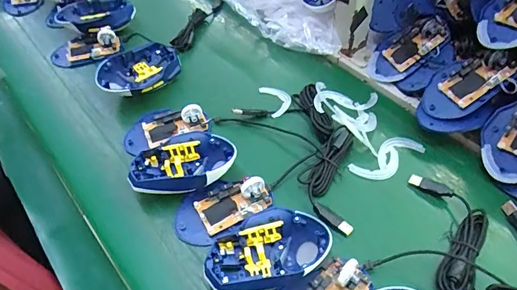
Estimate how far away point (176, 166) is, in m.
0.45
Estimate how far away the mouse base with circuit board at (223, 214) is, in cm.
44.1
